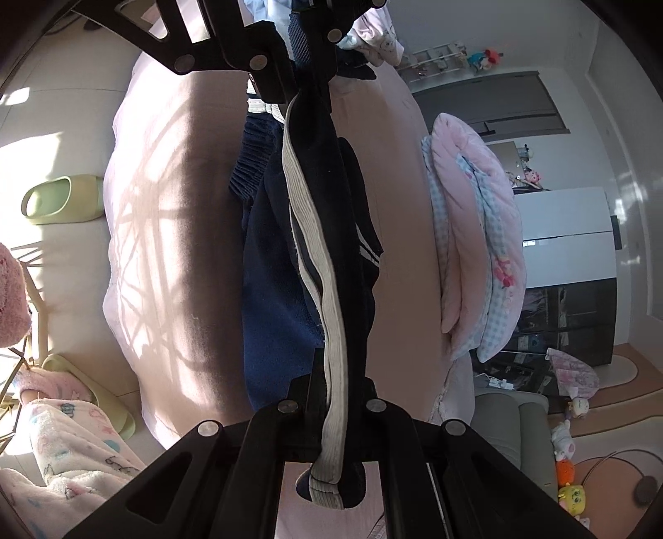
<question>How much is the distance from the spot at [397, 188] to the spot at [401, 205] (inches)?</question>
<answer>1.5 in</answer>
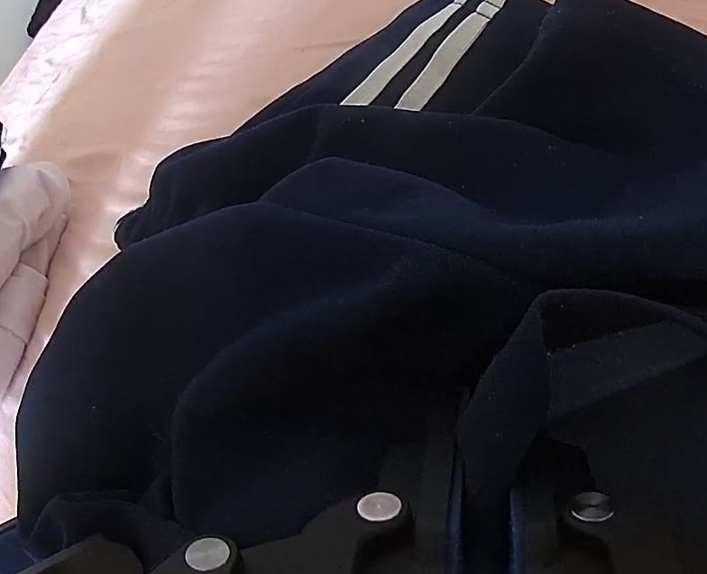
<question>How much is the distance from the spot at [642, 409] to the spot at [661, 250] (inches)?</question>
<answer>1.2 in</answer>
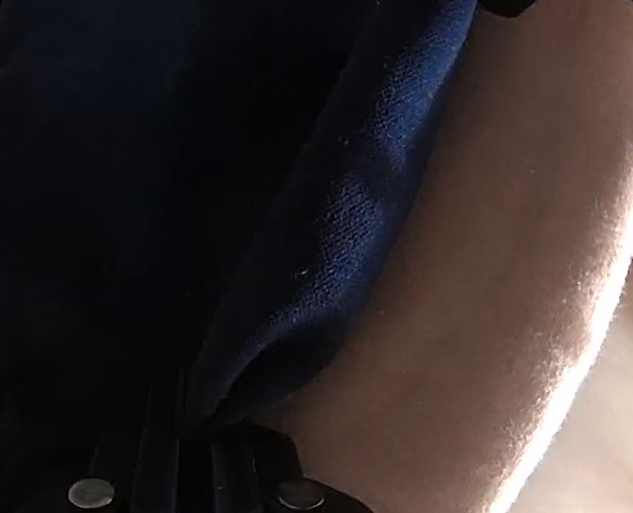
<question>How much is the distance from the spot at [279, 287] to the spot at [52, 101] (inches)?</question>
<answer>3.6 in</answer>
